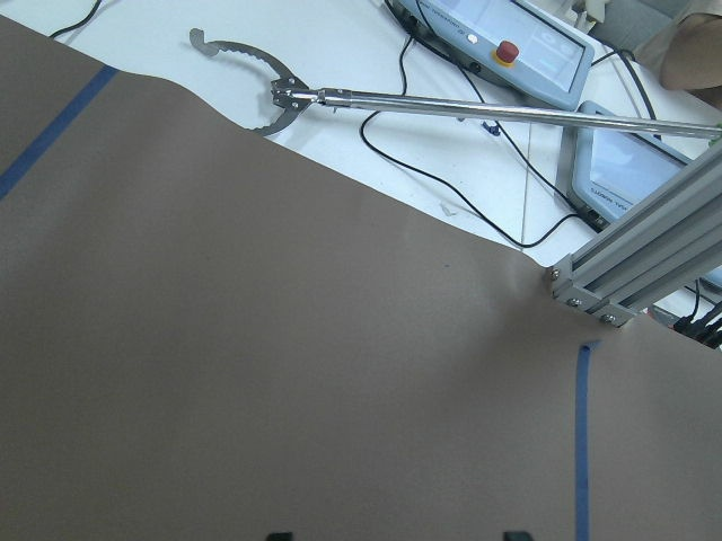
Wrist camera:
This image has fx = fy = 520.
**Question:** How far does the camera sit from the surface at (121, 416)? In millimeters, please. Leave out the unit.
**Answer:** 264

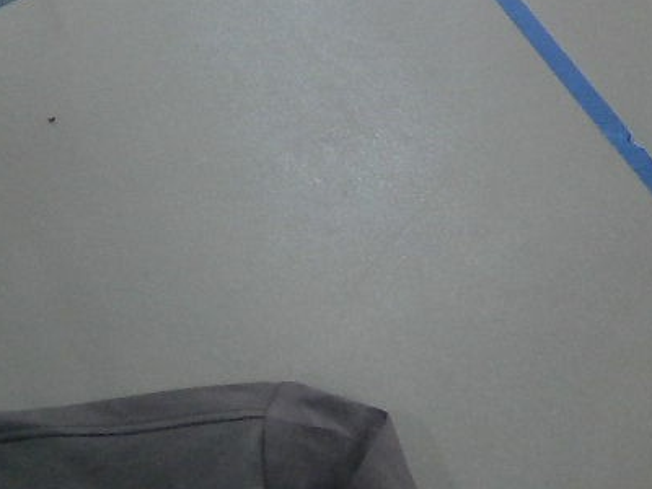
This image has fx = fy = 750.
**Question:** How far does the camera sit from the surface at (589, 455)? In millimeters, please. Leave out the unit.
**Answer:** 270

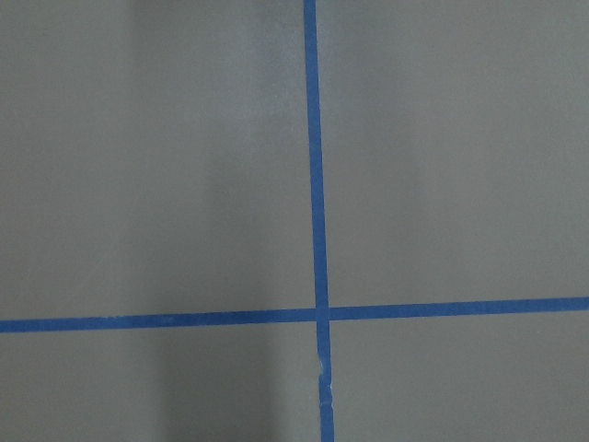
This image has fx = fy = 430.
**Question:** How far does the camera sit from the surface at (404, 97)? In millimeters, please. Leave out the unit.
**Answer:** 346

